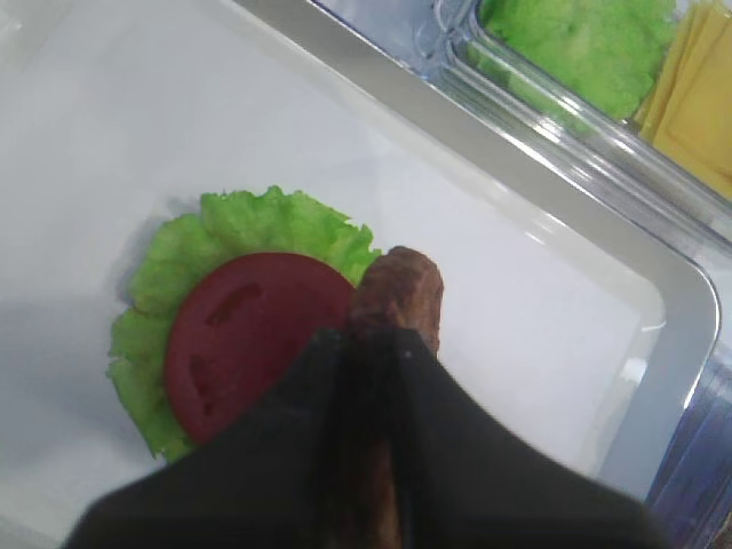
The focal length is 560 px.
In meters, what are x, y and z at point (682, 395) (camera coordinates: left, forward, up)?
(-0.147, 0.264, -0.065)

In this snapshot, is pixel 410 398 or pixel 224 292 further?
pixel 224 292

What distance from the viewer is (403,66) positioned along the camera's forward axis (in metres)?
0.239

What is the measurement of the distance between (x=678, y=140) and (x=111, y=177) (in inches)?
9.75

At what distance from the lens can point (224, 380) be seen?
20.6cm

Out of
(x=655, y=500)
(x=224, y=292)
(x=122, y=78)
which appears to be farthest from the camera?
(x=655, y=500)

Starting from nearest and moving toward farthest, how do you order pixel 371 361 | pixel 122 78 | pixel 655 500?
1. pixel 371 361
2. pixel 122 78
3. pixel 655 500

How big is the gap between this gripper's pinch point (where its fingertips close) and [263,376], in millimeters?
97

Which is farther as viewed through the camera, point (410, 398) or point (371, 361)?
point (371, 361)

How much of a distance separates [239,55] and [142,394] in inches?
5.77

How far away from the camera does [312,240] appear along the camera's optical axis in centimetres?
22.4

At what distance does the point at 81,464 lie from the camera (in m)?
0.215

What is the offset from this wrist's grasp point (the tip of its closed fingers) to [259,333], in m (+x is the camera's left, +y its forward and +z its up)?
(0.041, 0.087, -0.003)

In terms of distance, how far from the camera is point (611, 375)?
280 millimetres

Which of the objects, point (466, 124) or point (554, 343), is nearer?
point (466, 124)

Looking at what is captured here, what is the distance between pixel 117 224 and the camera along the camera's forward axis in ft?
0.741

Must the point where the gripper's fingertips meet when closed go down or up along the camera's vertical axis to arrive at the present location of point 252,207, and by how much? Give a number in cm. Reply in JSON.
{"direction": "up", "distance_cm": 4.5}

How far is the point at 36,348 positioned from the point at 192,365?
0.207ft

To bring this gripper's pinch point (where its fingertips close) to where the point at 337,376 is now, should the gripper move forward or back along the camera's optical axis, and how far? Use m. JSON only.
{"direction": "back", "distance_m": 0.023}

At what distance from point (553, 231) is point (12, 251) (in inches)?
9.30

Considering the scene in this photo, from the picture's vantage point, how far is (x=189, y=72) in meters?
0.240

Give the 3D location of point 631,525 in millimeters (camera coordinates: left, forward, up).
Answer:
(-24, 52, -25)

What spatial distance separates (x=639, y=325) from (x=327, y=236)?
6.75 inches

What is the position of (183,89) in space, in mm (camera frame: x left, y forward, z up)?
(79, 238, 71)

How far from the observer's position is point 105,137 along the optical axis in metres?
0.228

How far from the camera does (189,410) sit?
0.203m

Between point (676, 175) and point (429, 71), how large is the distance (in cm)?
10.7
